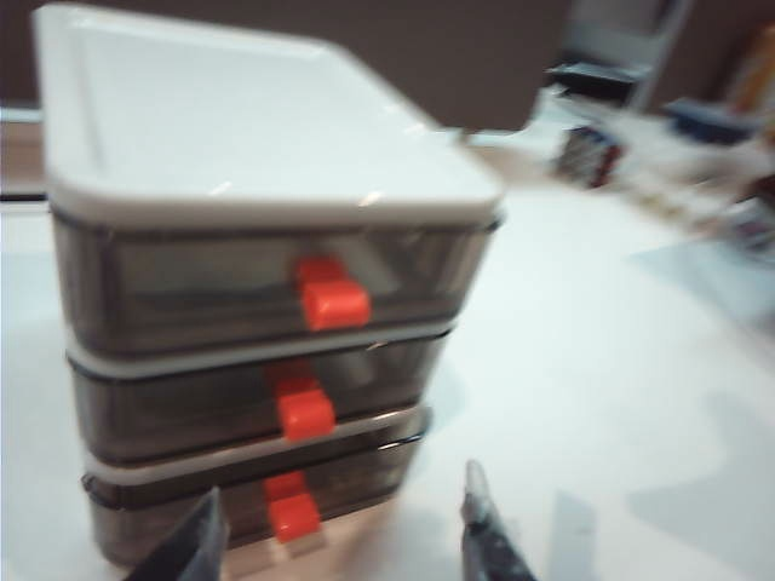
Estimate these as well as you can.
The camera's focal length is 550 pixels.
Q: On which side, left or right, of the fingers is the drawer @ (265, 303)?
A: left
Q: Would moving the gripper 5 cm in its pointing direction leave it still before the drawer @ (265, 303)?
A: yes
